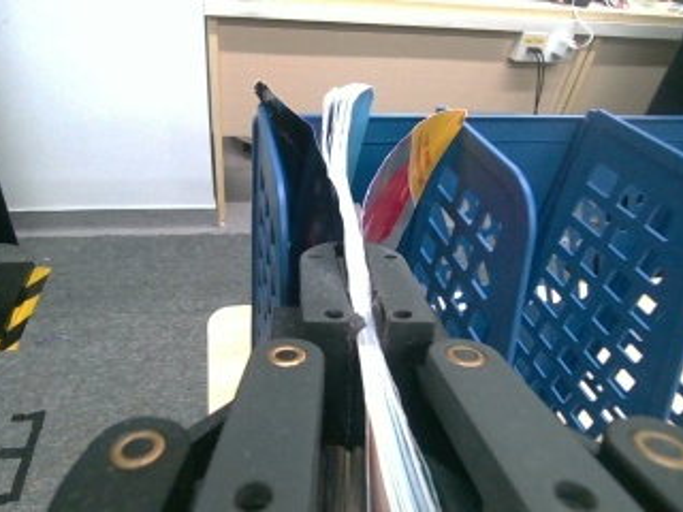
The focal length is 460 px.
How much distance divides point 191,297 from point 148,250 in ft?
0.928

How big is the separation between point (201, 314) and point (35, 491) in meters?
0.572

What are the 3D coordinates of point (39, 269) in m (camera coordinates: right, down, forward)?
(-0.945, 0.044, 1.365)

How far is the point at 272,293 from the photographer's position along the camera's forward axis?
7.06 inches

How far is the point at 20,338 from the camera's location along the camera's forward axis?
115.9 centimetres

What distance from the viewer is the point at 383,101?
1591 millimetres

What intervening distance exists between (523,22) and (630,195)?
155.6 centimetres

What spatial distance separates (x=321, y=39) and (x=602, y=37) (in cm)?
97.0

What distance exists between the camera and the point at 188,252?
1519 mm

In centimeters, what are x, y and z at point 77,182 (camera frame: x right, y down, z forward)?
(-87.5, -24.4, 146.1)

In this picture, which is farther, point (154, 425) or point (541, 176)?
point (541, 176)

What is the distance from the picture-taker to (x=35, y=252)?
1.425 metres

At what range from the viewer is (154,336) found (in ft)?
3.998

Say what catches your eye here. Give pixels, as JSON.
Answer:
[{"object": "blue outer wall", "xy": [267, 214]}]

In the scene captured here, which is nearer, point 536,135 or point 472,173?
point 472,173

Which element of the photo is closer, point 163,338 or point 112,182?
point 163,338

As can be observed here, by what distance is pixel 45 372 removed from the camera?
1089 millimetres

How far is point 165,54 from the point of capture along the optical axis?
1.297 meters
